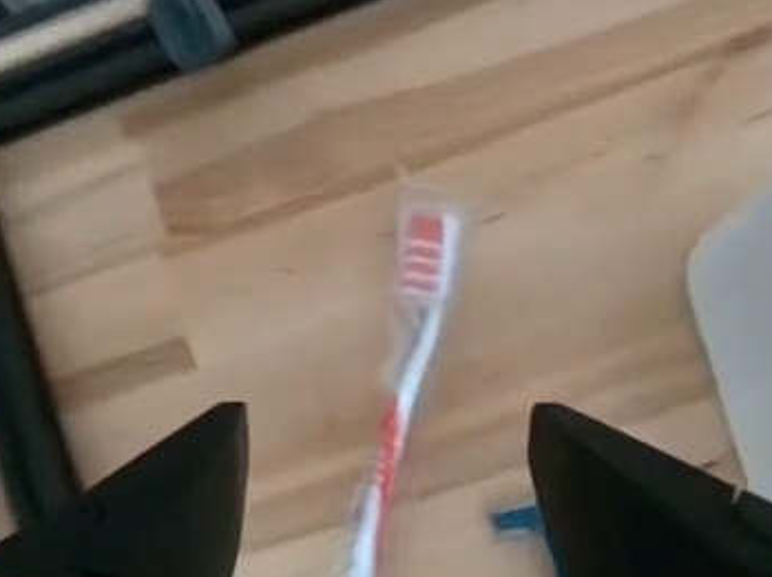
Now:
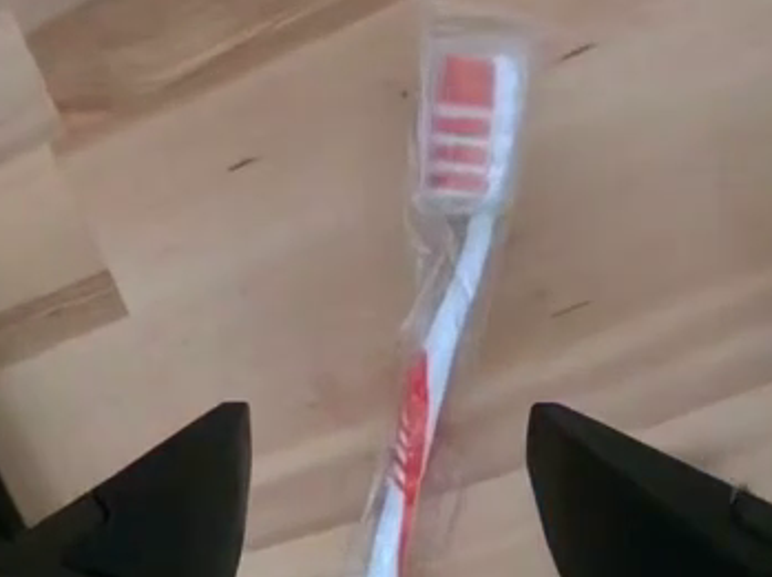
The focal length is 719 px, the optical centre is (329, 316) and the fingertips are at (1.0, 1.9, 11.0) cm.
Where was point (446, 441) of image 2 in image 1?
[410, 463]
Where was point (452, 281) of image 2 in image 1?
[415, 349]
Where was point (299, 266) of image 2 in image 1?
[316, 337]
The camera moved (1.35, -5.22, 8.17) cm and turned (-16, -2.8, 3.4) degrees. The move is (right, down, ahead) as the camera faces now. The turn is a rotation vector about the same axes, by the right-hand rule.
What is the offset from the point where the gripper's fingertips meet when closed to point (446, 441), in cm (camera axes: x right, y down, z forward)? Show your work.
Match in image 1: (410, 463)
Lens distortion: small
Corrected for the turn = (410, 463) rotated by (16, 2.8, -3.4) degrees = (447, 254)
Shift in y = 254 - 441 = -187 px
Pixels from centre = 254 - 316 = -62 px
Depth = (focal length × move down - pixels from centre × move ahead) / shift = (719 × (-5.22) - (-62) × 8.17) / (-187) = (-3753.18 - (-506.54)) / (-187) = -3246.64 / (-187) = 17.4 cm
Right of the camera = (x - centre x) × depth / focal length = (446 - 329) × 17.4 / 719 = 2.8 cm
Down from the camera = (y - centre y) × depth / focal length = (441 - 316) × 17.4 / 719 = 3.0 cm
From the fingertips = (right, down, depth) - fingertips = (2.8, 3.0, 17.4) - (1.0, 1.9, 11.0) = (1.8, 1.1, 6.4) cm
Is that point where the fingertips would close? no
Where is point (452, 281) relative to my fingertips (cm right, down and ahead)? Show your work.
Match in image 1: (415, 349)
Lens distortion: small
Corrected for the turn = (415, 349) rotated by (16, 2.8, -3.4) degrees = (450, 138)
Shift in y = 138 - 281 = -143 px
Pixels from centre = 138 - 316 = -178 px
Depth = (focal length × move down - pixels from centre × move ahead) / shift = (719 × (-5.22) - (-178) × 8.17) / (-143) = (-3753.18 - (-1454.26)) / (-143) = -2298.92 / (-143) = 16.1 cm
Right of the camera = (x - centre x) × depth / focal length = (452 - 329) × 16.1 / 719 = 2.8 cm
Down from the camera = (y - centre y) × depth / focal length = (281 - 316) × 16.1 / 719 = -0.8 cm
From the fingertips = (right, down, depth) - fingertips = (2.8, -0.8, 16.1) - (1.0, 1.9, 11.0) = (1.8, -2.7, 5.1) cm
Is that point where the fingertips would close? no
